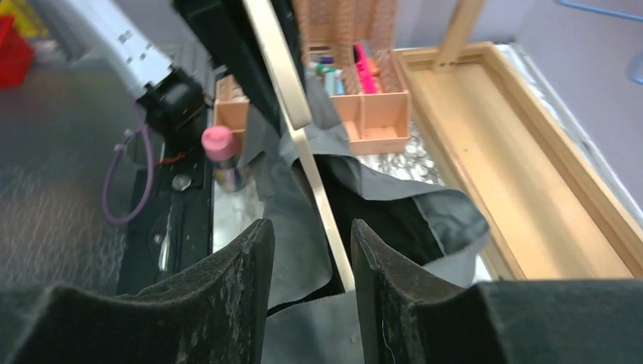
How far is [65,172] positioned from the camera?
1.798 feet

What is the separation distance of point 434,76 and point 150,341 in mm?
766

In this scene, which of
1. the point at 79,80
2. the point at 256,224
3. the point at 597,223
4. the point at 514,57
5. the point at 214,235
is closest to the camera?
the point at 256,224

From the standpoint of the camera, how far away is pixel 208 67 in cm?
70.3

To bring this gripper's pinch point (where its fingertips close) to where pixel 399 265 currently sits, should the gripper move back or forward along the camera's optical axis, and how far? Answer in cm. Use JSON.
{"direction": "back", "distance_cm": 5.9}

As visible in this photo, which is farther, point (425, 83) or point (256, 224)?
point (425, 83)

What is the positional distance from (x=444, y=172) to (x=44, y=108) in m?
0.756

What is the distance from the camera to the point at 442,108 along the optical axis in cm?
67.2

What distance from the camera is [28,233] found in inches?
19.27

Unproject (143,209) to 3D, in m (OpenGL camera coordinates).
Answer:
(-0.286, -0.041, -0.520)

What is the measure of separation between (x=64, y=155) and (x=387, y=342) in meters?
0.686

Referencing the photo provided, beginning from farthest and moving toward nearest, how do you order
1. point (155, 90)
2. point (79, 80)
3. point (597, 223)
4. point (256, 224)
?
point (79, 80), point (597, 223), point (155, 90), point (256, 224)

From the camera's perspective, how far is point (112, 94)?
0.647 meters

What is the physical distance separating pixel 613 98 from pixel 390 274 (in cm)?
77.4

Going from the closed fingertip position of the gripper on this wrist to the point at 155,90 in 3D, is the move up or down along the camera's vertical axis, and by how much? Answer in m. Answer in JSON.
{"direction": "up", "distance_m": 0.150}

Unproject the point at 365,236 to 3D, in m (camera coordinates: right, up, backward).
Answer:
(0.015, -0.018, -0.115)

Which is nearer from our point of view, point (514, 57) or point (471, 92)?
point (471, 92)

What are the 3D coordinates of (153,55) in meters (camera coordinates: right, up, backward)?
(-0.238, 0.180, -0.457)

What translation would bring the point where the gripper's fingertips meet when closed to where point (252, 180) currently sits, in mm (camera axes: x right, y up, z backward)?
(-116, 24, -412)

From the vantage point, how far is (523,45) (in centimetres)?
81.6

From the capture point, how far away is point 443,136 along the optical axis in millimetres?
575

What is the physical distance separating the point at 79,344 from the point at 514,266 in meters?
0.519

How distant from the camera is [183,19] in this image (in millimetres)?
198

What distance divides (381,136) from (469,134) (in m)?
0.177

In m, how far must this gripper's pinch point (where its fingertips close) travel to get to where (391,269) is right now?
0.067

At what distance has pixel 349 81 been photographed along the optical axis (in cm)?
63.4

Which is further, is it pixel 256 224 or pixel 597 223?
pixel 597 223
